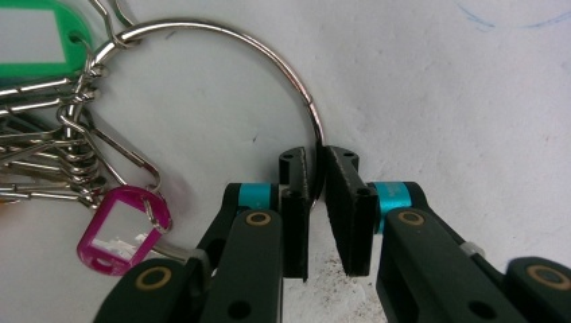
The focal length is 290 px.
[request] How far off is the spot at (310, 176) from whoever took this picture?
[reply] 94 mm
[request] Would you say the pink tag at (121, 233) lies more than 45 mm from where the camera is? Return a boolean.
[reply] True
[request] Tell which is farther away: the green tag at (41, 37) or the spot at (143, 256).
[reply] The spot at (143, 256)
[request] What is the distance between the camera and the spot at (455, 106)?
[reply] 99 mm
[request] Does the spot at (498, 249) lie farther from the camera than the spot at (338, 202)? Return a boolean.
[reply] True
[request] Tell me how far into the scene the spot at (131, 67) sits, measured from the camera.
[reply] 92 mm
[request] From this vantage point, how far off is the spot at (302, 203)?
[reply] 72 mm
